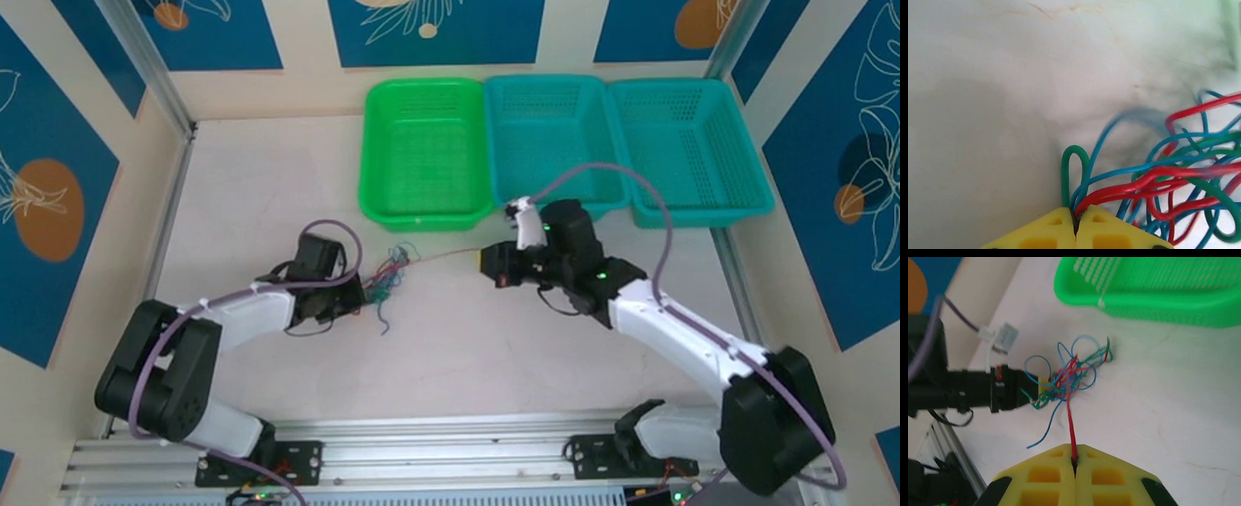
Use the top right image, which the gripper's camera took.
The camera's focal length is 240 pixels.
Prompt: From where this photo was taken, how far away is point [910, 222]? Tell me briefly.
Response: The camera is separated from point [910, 222] by 76mm.

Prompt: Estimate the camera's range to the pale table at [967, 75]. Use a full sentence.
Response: From the lens, the pale table at [967, 75] is about 80mm away.

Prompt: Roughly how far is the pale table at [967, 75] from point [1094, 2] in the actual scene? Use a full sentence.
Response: The real-world distance between the pale table at [967, 75] and point [1094, 2] is approximately 57mm.

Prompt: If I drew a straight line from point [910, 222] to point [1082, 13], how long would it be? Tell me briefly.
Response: The estimated distance from point [1082, 13] to point [910, 222] is 95mm.

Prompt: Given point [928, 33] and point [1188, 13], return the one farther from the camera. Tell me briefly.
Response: For point [928, 33] versus point [1188, 13], the deeper object is point [1188, 13].

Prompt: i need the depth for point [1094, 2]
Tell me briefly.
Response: The camera depth at point [1094, 2] is 98mm.

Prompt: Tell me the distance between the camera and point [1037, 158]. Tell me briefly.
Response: Along the camera's viewing axis, point [1037, 158] is 92mm out.

